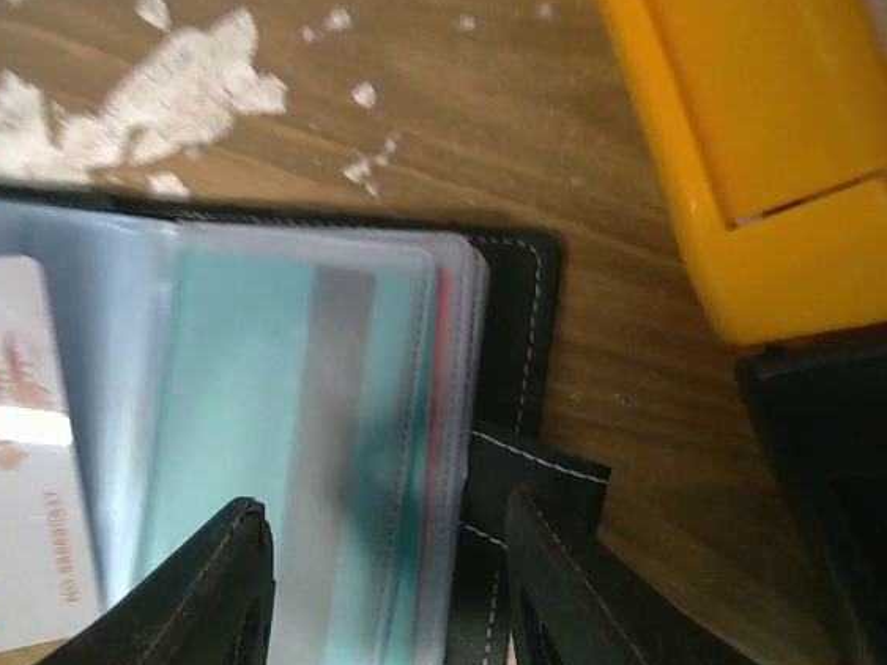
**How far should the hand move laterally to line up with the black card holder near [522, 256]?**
right by 2.5 centimeters

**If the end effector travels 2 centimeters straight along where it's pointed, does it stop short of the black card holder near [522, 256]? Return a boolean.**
true

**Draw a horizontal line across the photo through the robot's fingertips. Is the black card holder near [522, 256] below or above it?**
above

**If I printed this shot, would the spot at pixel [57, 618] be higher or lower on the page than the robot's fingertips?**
lower

